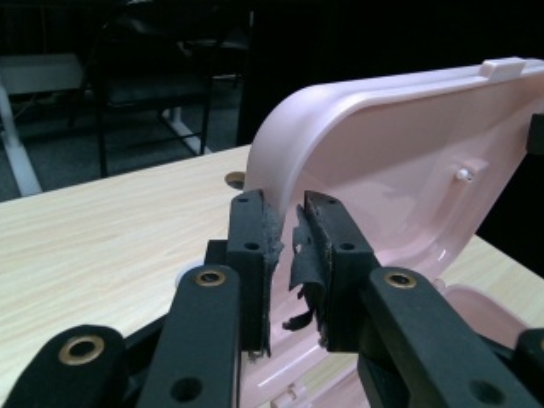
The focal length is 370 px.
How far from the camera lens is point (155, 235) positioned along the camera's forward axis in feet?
1.438

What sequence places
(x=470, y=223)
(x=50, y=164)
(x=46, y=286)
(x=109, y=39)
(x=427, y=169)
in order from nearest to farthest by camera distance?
(x=427, y=169)
(x=470, y=223)
(x=46, y=286)
(x=109, y=39)
(x=50, y=164)

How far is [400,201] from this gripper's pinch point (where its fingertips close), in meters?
0.131

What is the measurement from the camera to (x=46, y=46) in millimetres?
1606

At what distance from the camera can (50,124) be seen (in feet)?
5.535

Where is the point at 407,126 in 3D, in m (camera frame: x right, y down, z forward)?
(0.065, -0.037, 0.182)

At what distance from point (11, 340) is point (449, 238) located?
0.370 metres

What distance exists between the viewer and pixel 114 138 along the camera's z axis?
5.575 feet

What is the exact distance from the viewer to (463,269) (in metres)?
0.500

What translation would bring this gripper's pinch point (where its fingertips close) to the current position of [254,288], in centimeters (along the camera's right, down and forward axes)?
(-0.8, 1.0, -3.6)

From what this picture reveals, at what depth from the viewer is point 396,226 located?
24.4cm

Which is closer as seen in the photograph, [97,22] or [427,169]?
[427,169]

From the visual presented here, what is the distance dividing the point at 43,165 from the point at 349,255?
1674 millimetres

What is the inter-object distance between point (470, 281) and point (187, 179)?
40.6 cm

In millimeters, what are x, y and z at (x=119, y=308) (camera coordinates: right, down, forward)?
(-149, 102, 352)

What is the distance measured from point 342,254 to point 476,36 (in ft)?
3.671

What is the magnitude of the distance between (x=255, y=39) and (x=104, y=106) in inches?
24.38

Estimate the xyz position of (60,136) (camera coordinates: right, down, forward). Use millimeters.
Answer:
(-968, -307, 1631)

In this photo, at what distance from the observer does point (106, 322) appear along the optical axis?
33.9cm

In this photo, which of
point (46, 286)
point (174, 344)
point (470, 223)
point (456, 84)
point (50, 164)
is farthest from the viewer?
point (50, 164)

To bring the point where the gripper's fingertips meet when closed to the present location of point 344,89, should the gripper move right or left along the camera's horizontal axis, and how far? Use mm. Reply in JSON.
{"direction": "right", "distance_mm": 19}

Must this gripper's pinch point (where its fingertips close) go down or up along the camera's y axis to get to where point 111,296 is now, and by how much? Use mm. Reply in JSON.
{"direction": "down", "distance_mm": 86}

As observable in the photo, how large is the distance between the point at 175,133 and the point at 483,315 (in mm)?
1757

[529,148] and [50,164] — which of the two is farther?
[50,164]

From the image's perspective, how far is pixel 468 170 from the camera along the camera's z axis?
0.777 feet

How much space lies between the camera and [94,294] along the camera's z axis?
14.10 inches

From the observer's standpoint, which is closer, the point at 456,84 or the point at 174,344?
the point at 174,344
